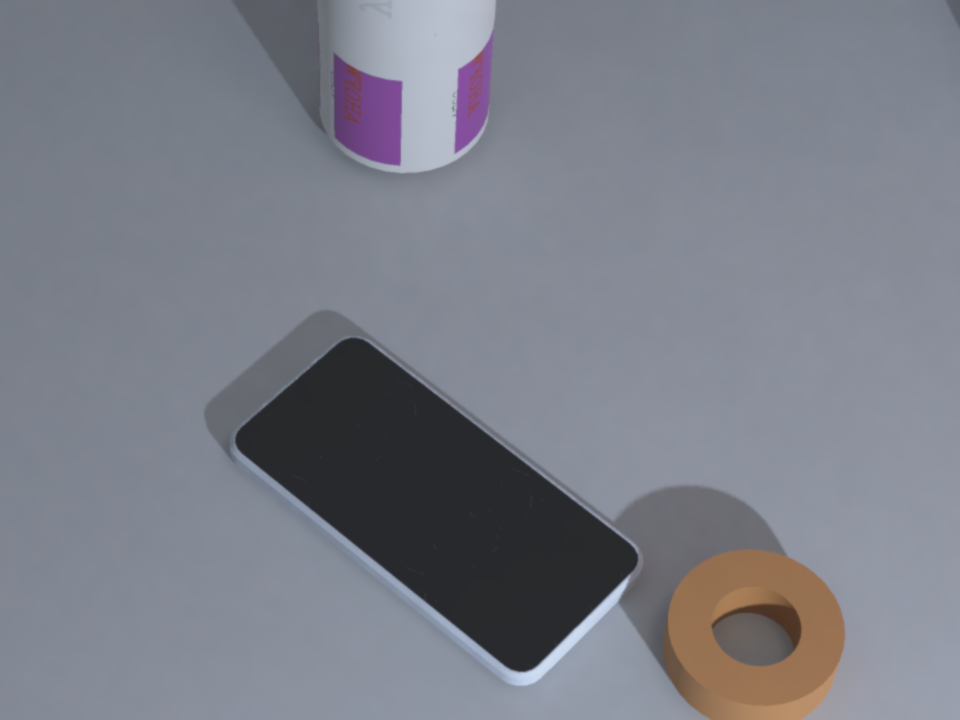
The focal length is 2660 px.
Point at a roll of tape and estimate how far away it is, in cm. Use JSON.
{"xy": [773, 599], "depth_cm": 95.5}
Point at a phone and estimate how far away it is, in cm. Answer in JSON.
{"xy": [437, 509], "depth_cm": 97.8}
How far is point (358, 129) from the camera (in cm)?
105.5
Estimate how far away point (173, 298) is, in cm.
103.7
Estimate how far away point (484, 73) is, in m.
1.050
